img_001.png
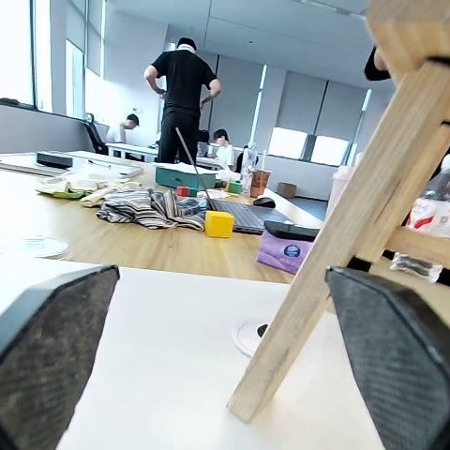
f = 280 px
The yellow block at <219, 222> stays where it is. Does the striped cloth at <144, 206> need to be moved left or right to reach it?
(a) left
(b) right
(b)
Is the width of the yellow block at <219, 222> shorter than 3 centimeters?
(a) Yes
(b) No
(b)
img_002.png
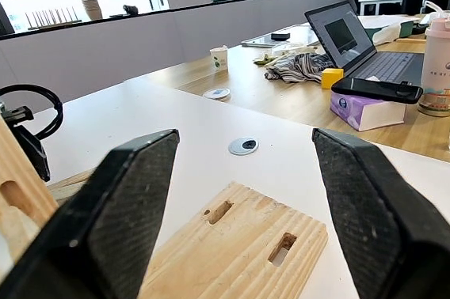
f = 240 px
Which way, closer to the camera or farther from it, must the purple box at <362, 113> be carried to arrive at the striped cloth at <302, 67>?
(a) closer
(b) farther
(b)
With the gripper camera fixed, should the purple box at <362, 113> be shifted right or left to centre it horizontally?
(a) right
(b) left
(b)
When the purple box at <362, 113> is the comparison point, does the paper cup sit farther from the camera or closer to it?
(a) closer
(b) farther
(b)
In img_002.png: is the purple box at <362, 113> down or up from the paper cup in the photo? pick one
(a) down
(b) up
(a)
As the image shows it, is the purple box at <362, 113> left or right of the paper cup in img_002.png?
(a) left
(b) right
(b)
